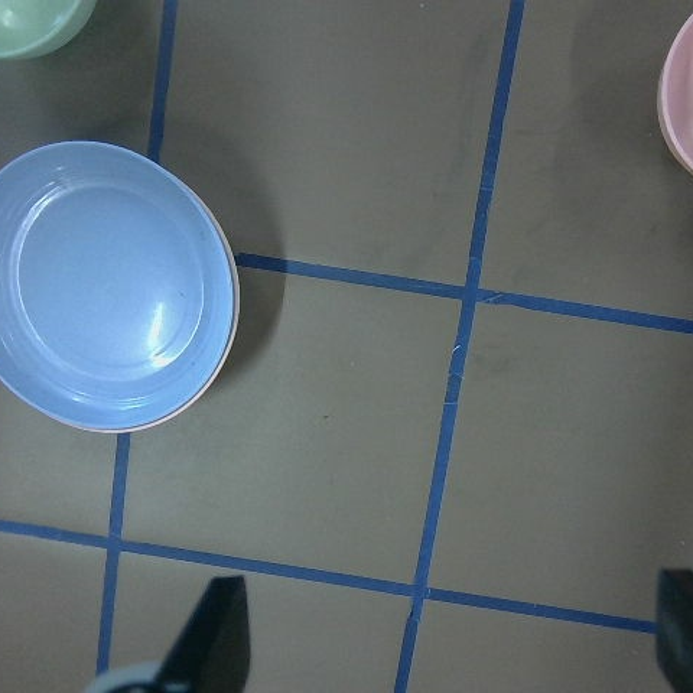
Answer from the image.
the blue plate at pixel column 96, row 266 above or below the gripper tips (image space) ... above
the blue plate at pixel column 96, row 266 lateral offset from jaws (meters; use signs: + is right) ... -0.24
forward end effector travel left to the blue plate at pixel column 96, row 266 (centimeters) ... 35
